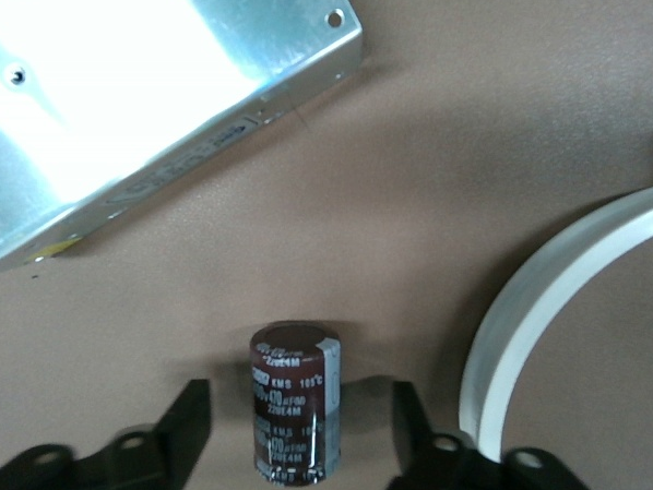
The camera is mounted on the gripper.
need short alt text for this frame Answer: Black gripper fingers on either side of a small printed cylinder, with a shiny metal part and a white curved object nearby.
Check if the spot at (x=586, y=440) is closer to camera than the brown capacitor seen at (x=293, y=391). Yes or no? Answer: No
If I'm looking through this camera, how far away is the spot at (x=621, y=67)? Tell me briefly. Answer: Close to 13.2 centimetres.
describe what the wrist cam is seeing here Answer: A dark brown cylindrical capacitor with pale printed text sits between two black gripper fingers at the bottom of the view. A shiny metal box-like part with small holes is at the upper left, and part of a white curved ring or rim shows on the right. Everything rests on a plain tan-brown surface.
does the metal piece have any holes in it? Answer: Yes, small round holes are visible in its top face.
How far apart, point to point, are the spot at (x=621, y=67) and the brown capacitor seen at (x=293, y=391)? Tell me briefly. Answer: About 14.3 centimetres apart.
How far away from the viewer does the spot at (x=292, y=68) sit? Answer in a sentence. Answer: I'd say 10.1 centimetres.
